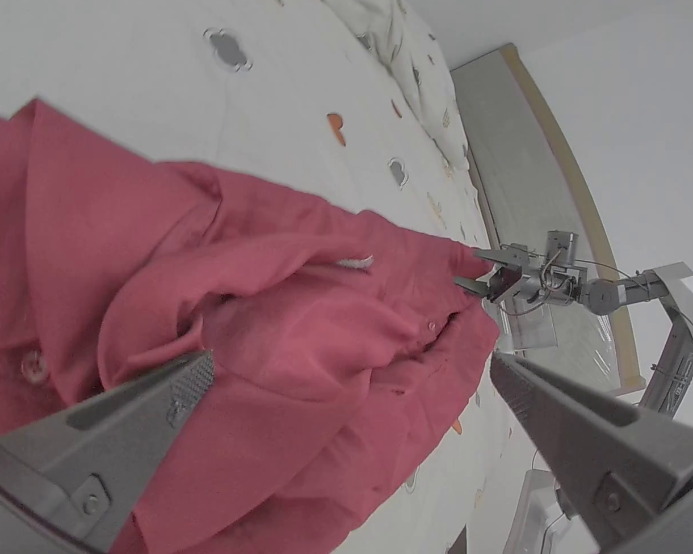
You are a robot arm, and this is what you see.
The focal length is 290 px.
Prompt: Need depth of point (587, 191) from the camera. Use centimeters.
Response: About 86.9cm

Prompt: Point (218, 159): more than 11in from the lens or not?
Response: No

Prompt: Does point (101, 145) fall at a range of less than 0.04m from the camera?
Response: No

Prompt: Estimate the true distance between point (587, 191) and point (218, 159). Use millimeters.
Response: About 1226mm

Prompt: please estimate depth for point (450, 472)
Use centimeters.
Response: About 34.0cm

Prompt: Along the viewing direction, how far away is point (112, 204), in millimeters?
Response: About 91mm

